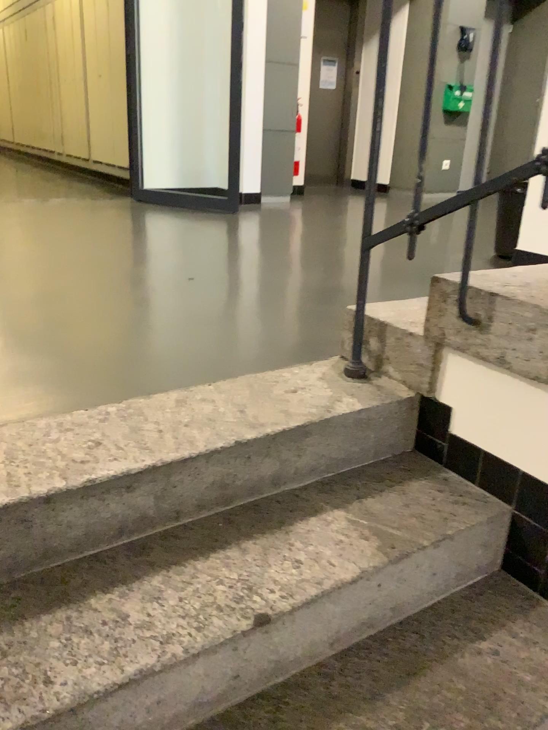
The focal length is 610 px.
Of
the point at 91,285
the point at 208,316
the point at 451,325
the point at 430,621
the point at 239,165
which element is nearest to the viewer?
the point at 430,621

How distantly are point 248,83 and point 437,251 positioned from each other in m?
2.21

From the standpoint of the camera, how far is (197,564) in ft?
3.65

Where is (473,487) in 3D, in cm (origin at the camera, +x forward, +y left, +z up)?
(139, -46, -30)

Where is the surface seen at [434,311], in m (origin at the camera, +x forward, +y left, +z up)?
(1.43, -0.38, 0.11)

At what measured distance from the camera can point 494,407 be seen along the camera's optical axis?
1336 millimetres

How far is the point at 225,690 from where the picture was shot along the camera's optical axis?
1.02 m

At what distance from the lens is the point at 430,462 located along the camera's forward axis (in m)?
1.51

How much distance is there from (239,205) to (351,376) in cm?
336

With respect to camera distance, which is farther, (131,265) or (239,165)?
(239,165)

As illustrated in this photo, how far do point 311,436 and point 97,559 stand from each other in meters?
0.52

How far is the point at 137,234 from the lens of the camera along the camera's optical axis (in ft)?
11.3

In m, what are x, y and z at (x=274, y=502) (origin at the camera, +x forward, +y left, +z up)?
(1.32, 0.00, -0.32)

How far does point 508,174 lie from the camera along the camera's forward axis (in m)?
1.10

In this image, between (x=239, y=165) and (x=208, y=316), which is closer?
(x=208, y=316)

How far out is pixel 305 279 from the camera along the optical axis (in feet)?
8.50

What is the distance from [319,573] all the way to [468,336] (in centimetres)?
61

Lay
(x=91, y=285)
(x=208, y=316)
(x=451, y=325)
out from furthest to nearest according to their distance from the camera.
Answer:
(x=91, y=285)
(x=208, y=316)
(x=451, y=325)

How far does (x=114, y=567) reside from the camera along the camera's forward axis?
110 cm

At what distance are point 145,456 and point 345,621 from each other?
1.61ft

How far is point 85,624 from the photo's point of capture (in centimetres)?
97

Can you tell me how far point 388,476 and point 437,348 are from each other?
0.33 metres

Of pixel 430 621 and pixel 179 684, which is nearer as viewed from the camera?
pixel 179 684
